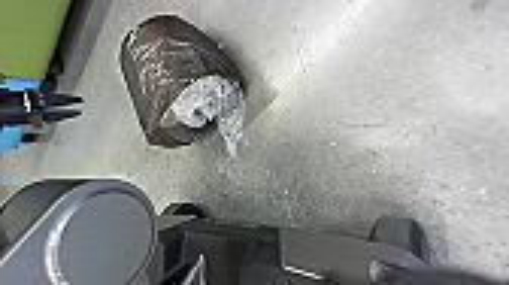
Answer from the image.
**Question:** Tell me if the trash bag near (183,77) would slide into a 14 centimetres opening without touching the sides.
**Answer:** no

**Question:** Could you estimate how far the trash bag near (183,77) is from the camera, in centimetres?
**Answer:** roughly 60.5 centimetres

